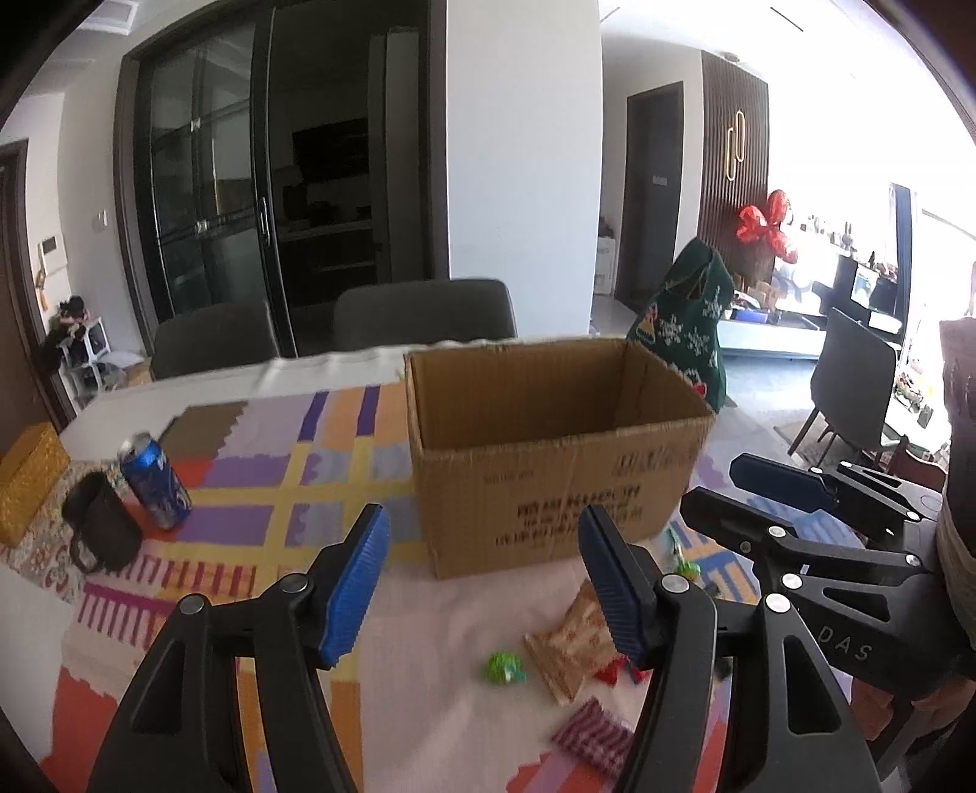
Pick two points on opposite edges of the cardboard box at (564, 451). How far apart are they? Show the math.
Actual size ≈ 19.6 cm
Edges: (552, 342), (576, 553)
Size in the image = sqrt((576 - 552)^2 + (553 - 342)^2) = 212 px
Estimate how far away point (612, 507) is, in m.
0.28
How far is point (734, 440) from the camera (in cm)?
45.3
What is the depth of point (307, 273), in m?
2.91
